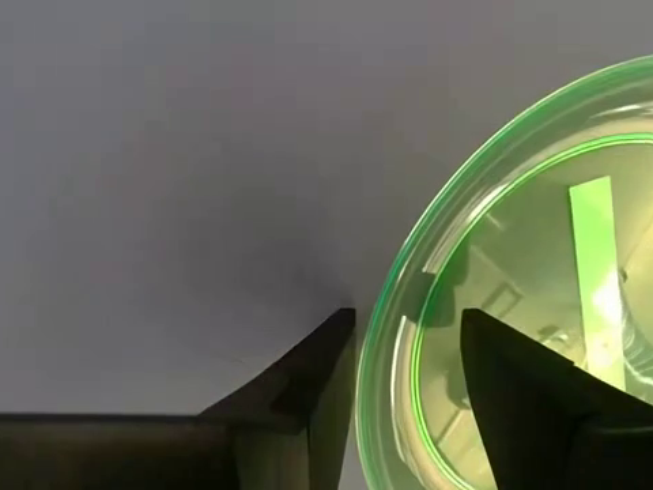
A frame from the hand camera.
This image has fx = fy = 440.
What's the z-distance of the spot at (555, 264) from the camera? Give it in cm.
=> 11.8 cm
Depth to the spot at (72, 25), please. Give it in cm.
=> 9.0 cm
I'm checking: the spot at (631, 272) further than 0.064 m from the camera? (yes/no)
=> yes
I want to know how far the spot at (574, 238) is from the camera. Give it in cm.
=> 11.7 cm
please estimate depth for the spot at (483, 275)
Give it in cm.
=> 11.6 cm
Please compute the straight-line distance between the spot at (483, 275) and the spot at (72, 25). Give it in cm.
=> 10.8 cm
